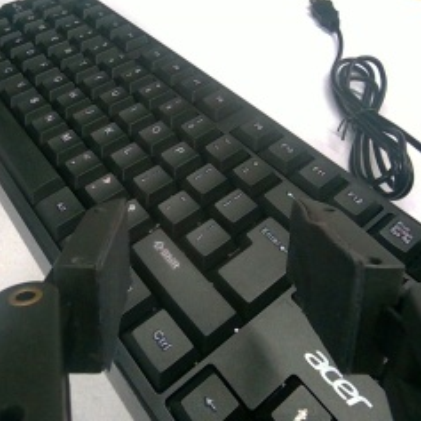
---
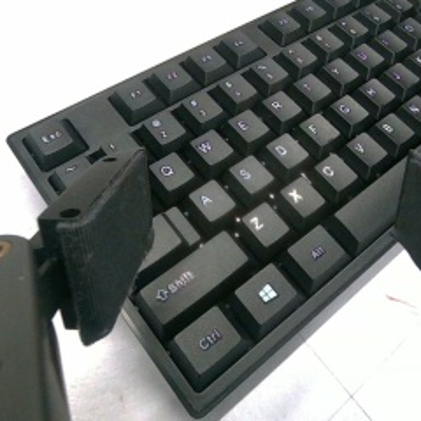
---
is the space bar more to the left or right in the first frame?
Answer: Left
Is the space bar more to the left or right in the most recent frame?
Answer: Right
